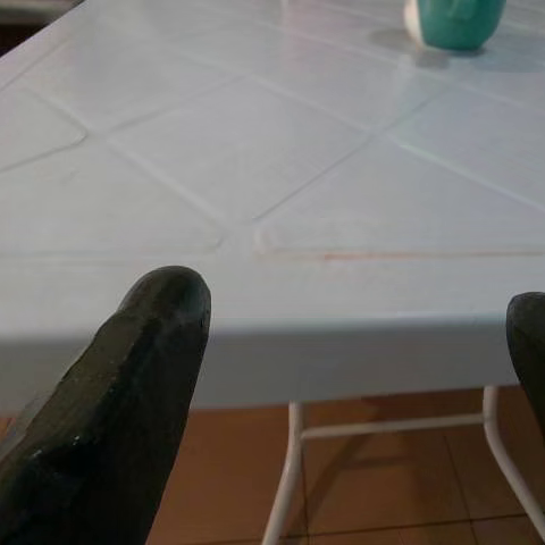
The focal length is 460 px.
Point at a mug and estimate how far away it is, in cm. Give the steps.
Position in the image: (459, 25)
Endpoints: (405, 24), (496, 24)
Size in the image = 496 - 405 = 91 px
True size ~ 7.3 cm
Depth = focal length * true size / size in the image = 460 * 7.3 / 91 = 36.9 cm
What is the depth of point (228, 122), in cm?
23.6
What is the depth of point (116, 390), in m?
0.061
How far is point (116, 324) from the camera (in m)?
0.073
